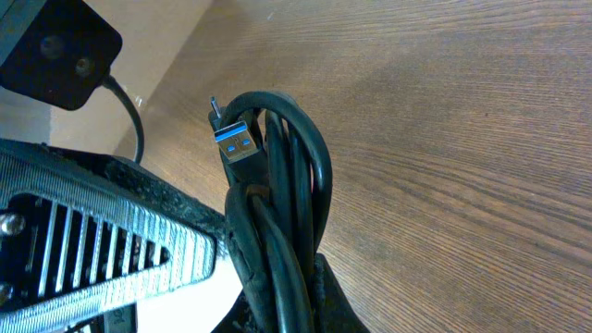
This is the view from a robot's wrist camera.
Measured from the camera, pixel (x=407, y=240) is 0.223 m away.
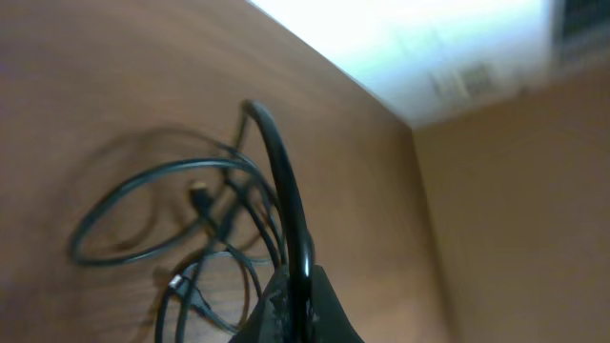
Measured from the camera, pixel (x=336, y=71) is 0.636 m away.
